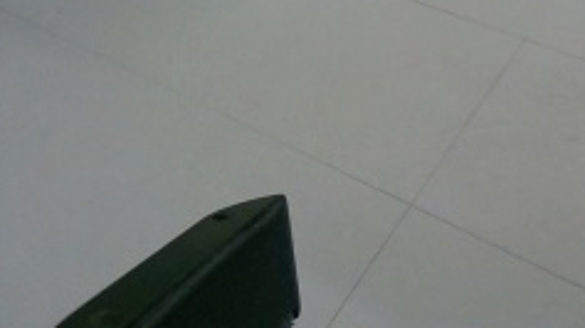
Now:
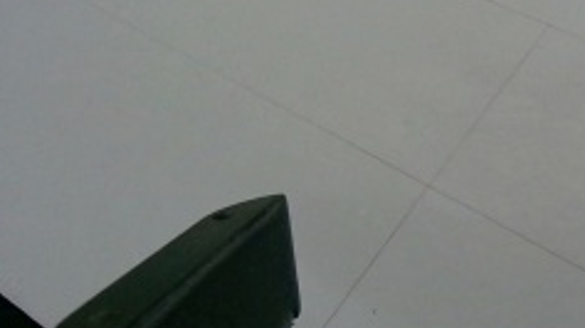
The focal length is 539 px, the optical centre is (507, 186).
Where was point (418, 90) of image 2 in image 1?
[397, 109]
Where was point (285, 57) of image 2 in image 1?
[264, 85]
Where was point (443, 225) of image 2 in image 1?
[426, 243]
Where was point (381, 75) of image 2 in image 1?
[360, 97]
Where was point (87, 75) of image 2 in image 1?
[70, 112]
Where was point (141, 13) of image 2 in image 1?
[122, 48]
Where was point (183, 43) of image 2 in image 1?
[164, 75]
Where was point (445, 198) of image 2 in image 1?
[427, 216]
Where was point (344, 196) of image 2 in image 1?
[327, 219]
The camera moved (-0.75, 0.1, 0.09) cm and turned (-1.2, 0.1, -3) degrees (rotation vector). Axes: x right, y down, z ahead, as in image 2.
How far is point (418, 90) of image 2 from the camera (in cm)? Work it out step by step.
Match in image 1: (397, 109)
Lens distortion: small
With the camera's turn undone = (397, 109) rotated by (1.2, -0.1, 3) degrees = (400, 92)
Disparity in x = 400 - 418 = -18 px
Pixels from centre = 400 - 507 = -107 px
Depth = (focal length · move right - pixels from centre · move ahead) / disparity = (539 · (-0.75) - (-107) · 0.09) / (-18) = (-404.25 - (-9.63)) / (-18) = -394.62 / (-18) = 21.9 cm
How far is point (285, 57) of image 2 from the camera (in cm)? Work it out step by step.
Match in image 1: (264, 85)
Lens distortion: small
With the camera's turn undone = (264, 85) rotated by (1.2, -0.1, 3) degrees = (268, 60)
Disparity in x = 268 - 285 = -17 px
Pixels from centre = 268 - 507 = -239 px
Depth = (focal length · move right - pixels from centre · move ahead) / disparity = (539 · (-0.75) - (-239) · 0.09) / (-17) = (-404.25 - (-21.51)) / (-17) = -382.74 / (-17) = 22.5 cm
